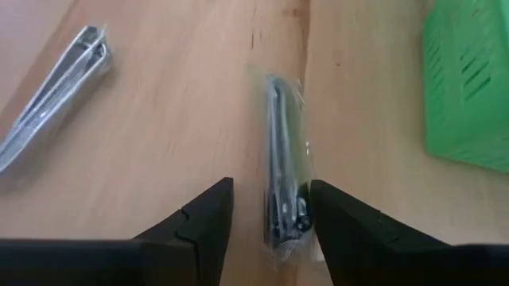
Query: you're the gripper. is the silvery nail clipper seen at column 48, row 103 less than 4.6cm from your fingertips? Yes or no?
Result: no
